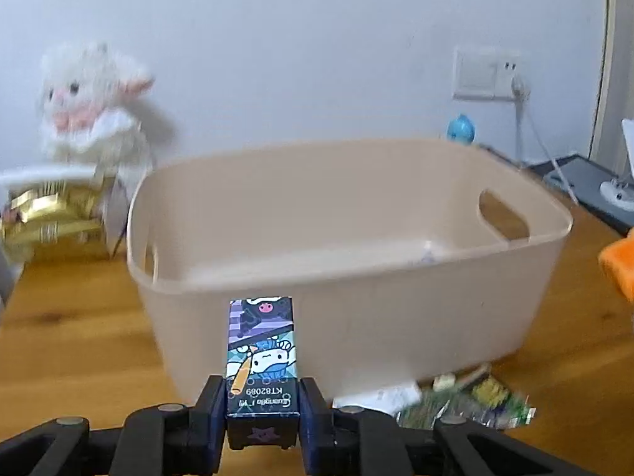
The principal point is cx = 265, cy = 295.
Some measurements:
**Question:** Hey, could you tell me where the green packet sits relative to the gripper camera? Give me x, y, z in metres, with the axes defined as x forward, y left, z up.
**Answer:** 0.267, -0.137, -0.078

